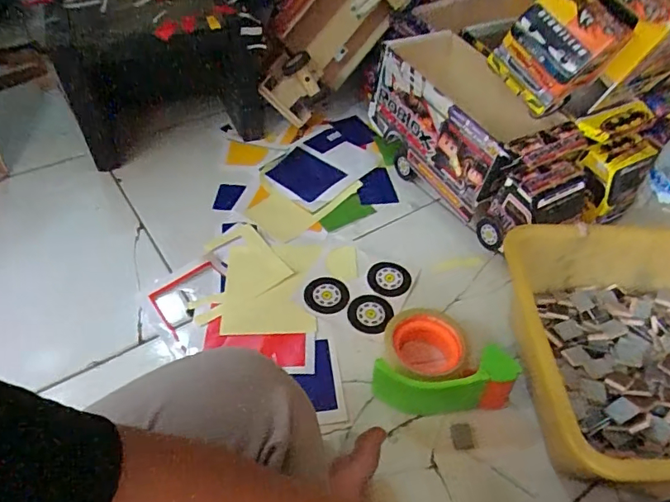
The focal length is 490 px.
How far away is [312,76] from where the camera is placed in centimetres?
83.5

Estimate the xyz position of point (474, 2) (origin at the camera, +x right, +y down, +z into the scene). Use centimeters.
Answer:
(25.9, -46.3, 90.6)

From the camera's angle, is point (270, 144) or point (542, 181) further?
point (270, 144)

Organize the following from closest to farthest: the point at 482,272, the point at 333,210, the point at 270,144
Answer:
the point at 482,272, the point at 333,210, the point at 270,144

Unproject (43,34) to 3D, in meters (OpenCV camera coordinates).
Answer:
(-0.477, -0.355, 0.798)

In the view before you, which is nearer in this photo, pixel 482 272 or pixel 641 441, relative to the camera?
pixel 641 441

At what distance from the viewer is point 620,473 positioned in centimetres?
37.7

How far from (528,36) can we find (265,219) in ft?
1.382

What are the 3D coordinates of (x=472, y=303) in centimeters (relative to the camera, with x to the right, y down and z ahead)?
(17.9, 6.8, 63.4)

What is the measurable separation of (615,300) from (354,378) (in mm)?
320

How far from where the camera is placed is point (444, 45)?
2.408 feet

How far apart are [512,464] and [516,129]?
45.6 centimetres

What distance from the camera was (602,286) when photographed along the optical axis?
1.950ft

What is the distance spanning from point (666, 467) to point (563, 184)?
1.128 feet

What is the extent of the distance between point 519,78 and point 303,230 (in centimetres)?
34.7

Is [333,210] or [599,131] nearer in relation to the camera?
[599,131]

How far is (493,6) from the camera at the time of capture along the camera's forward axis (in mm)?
926

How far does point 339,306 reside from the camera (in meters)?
0.619

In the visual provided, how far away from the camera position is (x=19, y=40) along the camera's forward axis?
0.830 metres

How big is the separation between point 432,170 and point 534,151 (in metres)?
0.170

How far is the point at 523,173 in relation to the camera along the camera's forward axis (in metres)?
0.599

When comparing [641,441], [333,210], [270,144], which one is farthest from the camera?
[270,144]

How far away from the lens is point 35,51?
0.842 meters
